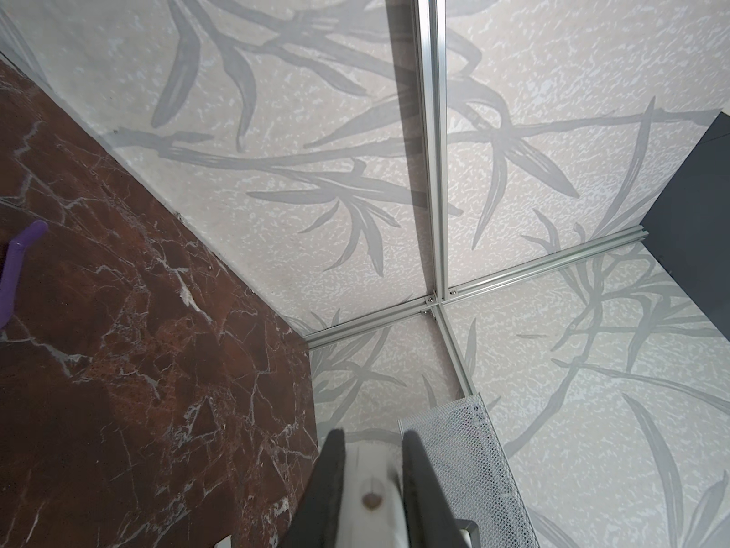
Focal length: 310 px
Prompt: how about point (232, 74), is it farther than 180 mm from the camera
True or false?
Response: True.

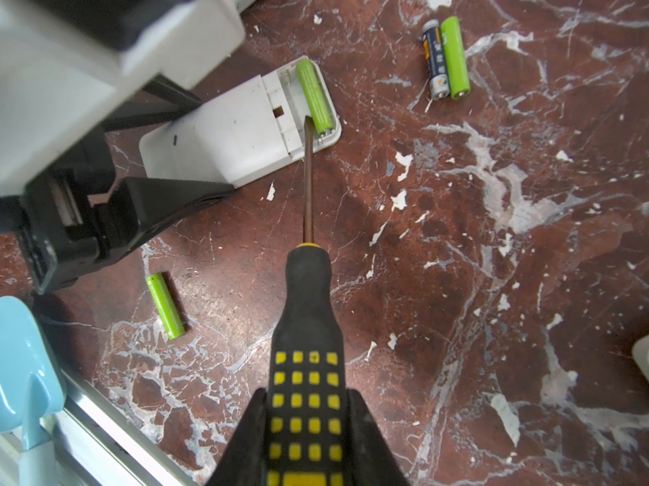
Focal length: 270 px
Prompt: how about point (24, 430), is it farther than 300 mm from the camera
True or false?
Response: False.

